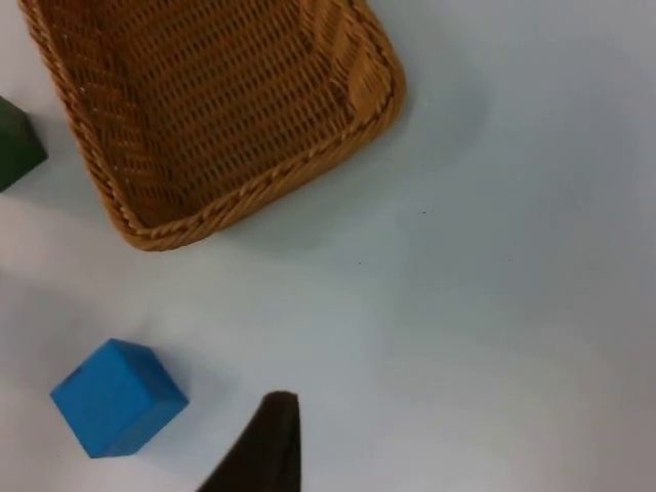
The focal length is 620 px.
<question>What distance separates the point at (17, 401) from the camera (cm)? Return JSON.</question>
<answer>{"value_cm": 43.1}</answer>
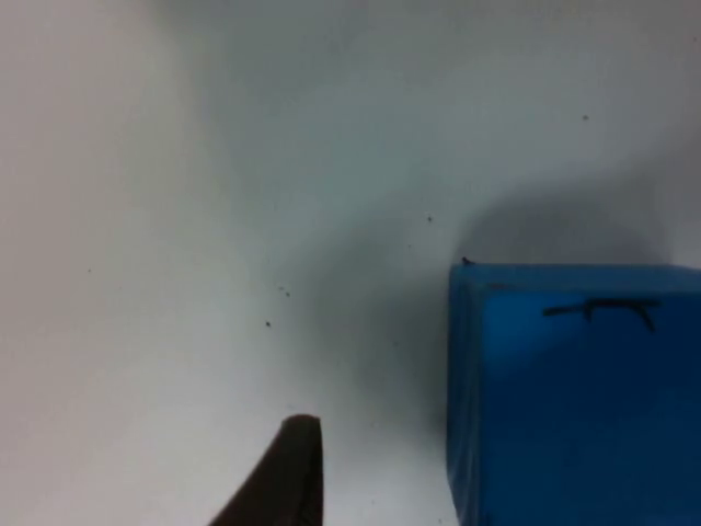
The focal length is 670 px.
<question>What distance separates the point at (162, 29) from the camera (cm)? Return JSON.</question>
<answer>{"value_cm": 14.6}</answer>
